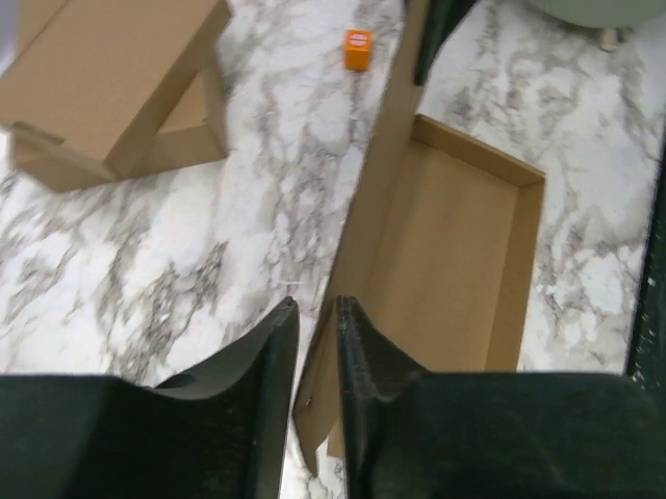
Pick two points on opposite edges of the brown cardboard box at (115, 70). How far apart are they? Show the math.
Physical size ≈ 13.7 cm
Endpoints: (47, 26), (172, 108)
Apparent size = √((172 - 47)² + (108 - 26)²) = 149 px
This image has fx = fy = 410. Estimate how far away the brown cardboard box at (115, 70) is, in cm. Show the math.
Distance = focal length × physical size / apparent size = 410 × 13.7 / 149 = 37.7 cm
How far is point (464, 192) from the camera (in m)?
0.354
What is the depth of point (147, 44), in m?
0.358
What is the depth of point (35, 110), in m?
0.338
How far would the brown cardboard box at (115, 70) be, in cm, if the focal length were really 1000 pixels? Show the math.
Distance = focal length × physical size / apparent size = 1000 × 13.7 / 149 = 91.9 cm
